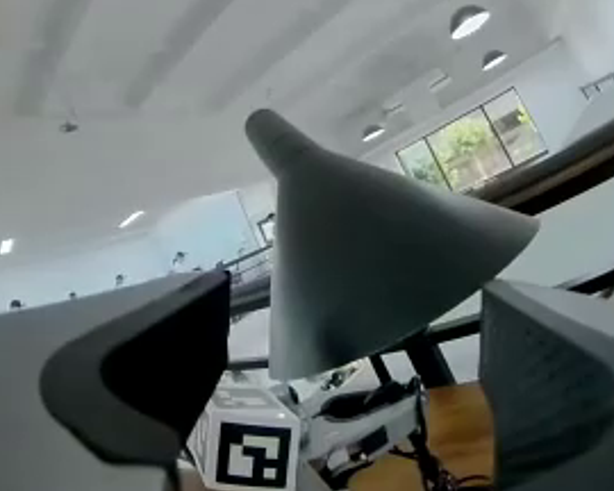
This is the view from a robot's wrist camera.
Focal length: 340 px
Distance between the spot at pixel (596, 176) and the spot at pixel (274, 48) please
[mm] 5241 mm
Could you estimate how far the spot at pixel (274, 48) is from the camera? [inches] 184.3 in
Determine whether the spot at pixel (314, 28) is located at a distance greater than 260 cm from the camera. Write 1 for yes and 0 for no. 1
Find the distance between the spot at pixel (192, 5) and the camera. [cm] 326.7 cm
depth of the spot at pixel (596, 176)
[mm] 427 mm
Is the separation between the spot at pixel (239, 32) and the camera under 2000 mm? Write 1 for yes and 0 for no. 0
